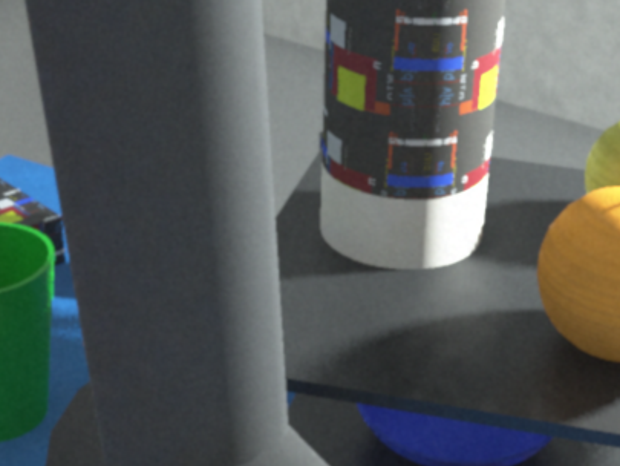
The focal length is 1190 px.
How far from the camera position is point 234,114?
0.316 m

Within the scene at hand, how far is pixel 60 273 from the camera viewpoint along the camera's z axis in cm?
91.1

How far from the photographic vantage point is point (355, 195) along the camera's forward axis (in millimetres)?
601

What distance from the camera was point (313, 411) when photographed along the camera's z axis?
0.752 meters

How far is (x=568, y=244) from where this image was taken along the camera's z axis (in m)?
0.513

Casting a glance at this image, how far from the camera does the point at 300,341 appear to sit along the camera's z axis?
551 mm

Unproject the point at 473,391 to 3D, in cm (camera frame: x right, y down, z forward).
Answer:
(7.2, 7.0, 51.8)

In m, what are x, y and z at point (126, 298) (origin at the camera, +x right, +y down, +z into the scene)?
(-0.051, 0.018, 0.335)

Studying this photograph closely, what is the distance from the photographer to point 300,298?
1.917ft

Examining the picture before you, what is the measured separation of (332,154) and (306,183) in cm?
9.2

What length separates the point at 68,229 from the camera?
0.337 m

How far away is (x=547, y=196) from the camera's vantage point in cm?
68.7

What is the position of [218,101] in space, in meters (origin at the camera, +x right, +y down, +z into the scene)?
(-0.023, -0.034, 0.310)
